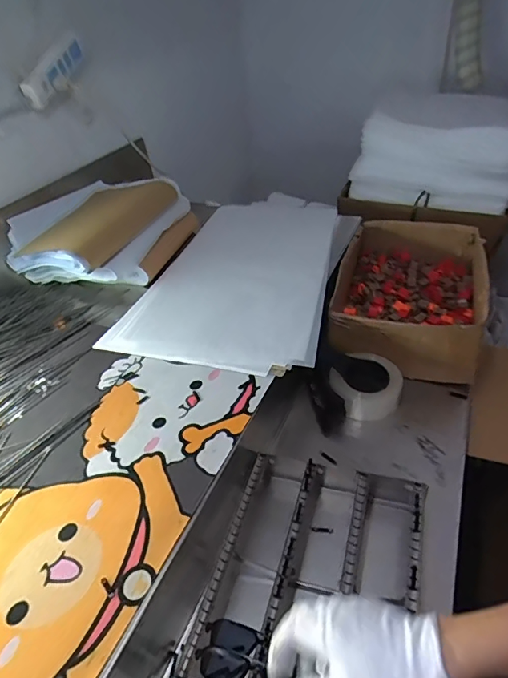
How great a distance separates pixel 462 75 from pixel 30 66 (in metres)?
1.368

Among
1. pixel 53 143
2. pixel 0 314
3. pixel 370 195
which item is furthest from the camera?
pixel 370 195

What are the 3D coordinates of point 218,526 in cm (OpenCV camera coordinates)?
(-4.8, 25.3, 62.4)

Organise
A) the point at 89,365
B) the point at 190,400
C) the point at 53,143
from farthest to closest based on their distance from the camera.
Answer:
the point at 53,143 > the point at 89,365 > the point at 190,400

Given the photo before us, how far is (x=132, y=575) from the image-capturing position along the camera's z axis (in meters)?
0.496

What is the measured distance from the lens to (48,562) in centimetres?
51.5

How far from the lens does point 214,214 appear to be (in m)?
1.306

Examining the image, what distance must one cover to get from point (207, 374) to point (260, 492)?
0.207 m

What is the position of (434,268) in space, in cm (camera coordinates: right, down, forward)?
(45.5, -17.8, 116.6)

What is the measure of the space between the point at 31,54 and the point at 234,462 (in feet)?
3.023

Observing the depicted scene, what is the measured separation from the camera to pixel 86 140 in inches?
43.07

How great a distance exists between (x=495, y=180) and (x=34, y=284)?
1.176 meters

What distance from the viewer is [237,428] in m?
0.654

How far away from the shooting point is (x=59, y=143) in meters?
1.046

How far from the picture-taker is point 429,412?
0.839 meters

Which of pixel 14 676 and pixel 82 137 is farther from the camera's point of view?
pixel 82 137

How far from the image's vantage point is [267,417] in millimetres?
803

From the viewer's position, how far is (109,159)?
1.144m

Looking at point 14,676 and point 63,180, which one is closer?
point 14,676

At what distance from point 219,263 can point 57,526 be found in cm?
69.5

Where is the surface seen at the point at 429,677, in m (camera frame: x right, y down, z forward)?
(0.132, 0.254, 0.348)

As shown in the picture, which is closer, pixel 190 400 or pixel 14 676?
pixel 14 676

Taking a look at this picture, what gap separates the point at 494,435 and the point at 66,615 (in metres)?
0.797
